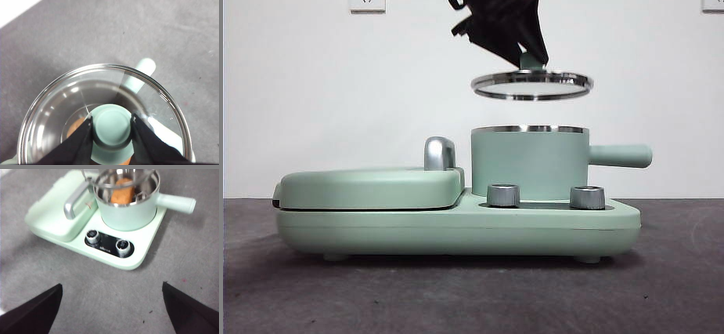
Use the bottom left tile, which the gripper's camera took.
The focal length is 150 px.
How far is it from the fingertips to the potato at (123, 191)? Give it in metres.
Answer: approximately 0.292 m
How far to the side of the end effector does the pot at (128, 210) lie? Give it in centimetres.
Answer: right: 3.5 cm
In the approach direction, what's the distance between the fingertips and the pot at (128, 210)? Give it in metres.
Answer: approximately 0.241 m
